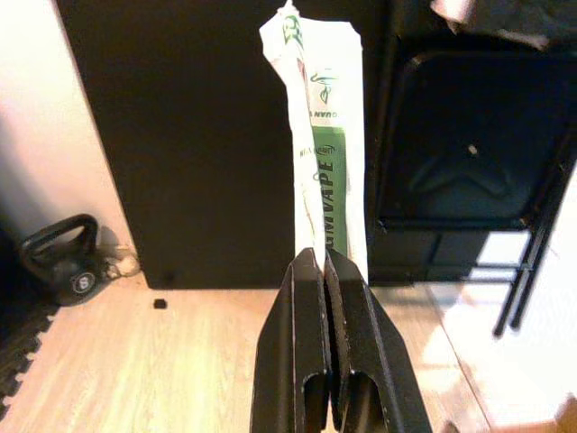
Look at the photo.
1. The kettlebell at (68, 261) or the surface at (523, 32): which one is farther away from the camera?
the kettlebell at (68, 261)
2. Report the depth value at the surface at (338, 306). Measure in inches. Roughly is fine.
approx. 3 in
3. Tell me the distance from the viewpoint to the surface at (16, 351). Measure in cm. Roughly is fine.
approx. 90 cm
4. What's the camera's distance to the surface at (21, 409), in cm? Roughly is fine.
approx. 80 cm
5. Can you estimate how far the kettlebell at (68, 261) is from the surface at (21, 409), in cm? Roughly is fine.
approx. 34 cm
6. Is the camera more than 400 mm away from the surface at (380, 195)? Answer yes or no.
yes
